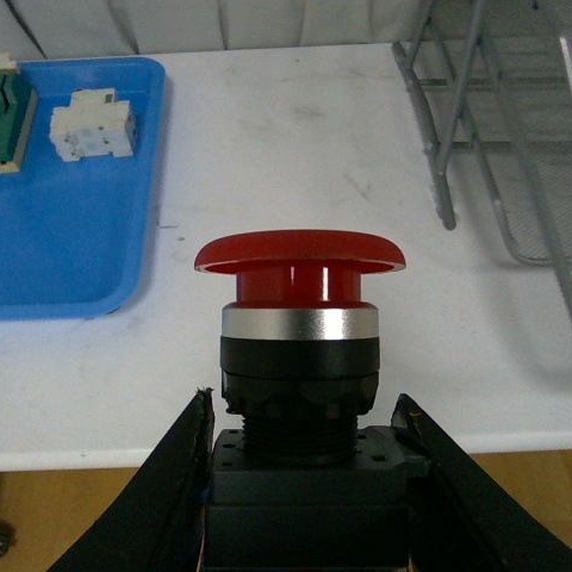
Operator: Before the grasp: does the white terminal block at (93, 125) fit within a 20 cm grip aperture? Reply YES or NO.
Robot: YES
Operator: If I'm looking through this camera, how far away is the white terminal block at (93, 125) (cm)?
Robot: 48.0 cm
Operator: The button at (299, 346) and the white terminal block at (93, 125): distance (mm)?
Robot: 472 mm
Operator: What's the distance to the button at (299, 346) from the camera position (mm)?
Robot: 76 mm
